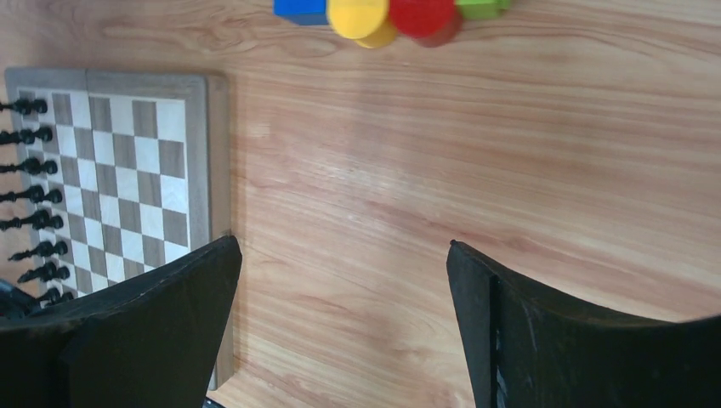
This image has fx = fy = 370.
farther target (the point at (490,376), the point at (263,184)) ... point at (263,184)
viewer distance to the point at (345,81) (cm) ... 25.7
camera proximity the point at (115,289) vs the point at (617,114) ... point at (115,289)
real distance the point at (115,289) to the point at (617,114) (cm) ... 24.0
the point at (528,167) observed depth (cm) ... 22.0
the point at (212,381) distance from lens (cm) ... 34.4
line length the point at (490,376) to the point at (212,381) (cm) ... 32.3
